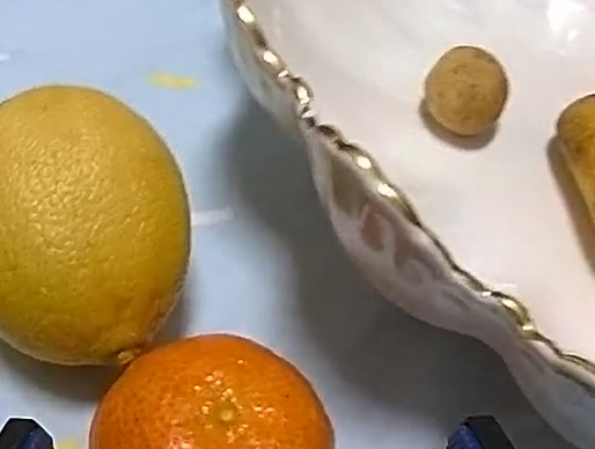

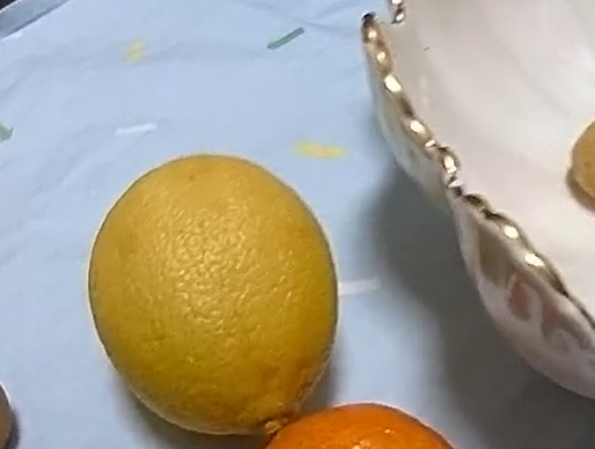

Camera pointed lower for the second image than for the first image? no
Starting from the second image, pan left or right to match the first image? right
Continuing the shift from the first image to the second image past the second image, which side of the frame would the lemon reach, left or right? right
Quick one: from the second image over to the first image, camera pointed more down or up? down
